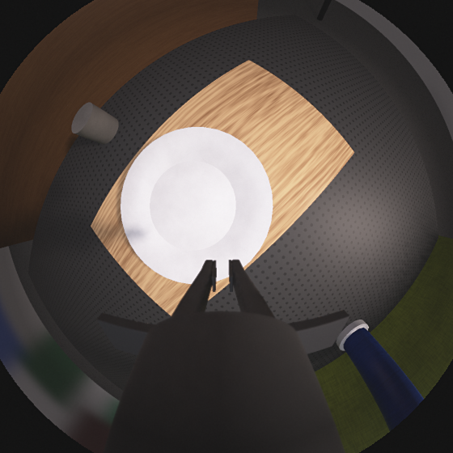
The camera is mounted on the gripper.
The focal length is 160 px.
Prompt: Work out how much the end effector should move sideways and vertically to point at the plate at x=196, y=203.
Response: left 0.039 m, up 0.037 m

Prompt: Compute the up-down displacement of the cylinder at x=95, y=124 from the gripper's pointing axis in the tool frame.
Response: up 0.185 m

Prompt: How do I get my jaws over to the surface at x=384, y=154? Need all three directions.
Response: right 0.339 m, up 0.158 m, forward 0.113 m

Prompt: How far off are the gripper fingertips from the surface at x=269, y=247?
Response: 0.133 m

